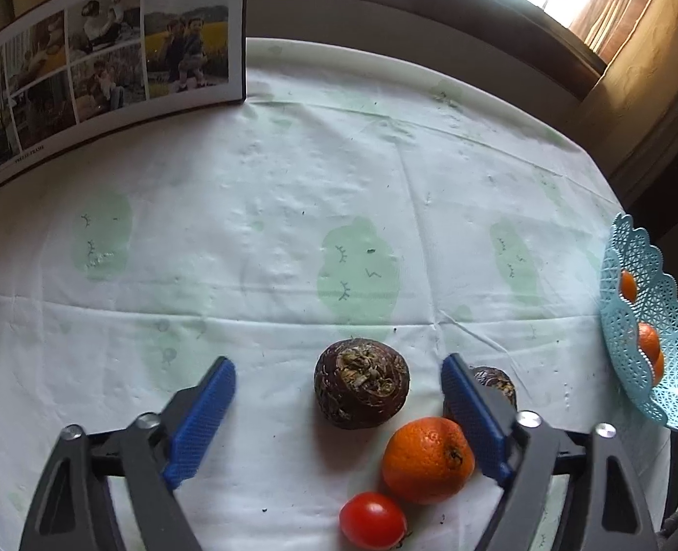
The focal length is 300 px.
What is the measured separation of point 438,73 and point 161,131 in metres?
0.304

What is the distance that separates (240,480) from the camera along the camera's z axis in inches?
3.89

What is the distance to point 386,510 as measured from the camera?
87mm

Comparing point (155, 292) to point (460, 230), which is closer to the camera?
point (155, 292)

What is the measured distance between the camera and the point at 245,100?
21.5cm

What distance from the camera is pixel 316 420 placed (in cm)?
11.9

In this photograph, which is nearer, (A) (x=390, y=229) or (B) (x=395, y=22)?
(A) (x=390, y=229)

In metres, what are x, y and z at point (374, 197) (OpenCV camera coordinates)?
(0.023, -0.050, 0.188)

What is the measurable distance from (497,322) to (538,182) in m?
0.202

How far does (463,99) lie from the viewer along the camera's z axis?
298 millimetres

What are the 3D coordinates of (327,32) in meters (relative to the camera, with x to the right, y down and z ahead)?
(-0.023, -0.476, 0.446)

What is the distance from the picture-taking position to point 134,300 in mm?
124

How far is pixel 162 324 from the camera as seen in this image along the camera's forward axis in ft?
0.401

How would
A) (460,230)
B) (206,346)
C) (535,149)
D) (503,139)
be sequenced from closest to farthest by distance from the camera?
(206,346) → (460,230) → (503,139) → (535,149)

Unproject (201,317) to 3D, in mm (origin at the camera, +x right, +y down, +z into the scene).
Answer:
(-64, 20, 129)

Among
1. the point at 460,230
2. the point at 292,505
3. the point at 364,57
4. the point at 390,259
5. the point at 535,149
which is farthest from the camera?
the point at 535,149

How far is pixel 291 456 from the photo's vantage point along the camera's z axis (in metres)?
0.109

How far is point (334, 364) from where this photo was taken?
115 millimetres

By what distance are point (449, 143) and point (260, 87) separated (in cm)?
18.0

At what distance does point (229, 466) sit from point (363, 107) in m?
0.278

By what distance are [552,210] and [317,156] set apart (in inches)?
9.28

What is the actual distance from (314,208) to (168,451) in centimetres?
14.6

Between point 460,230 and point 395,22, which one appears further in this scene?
point 395,22
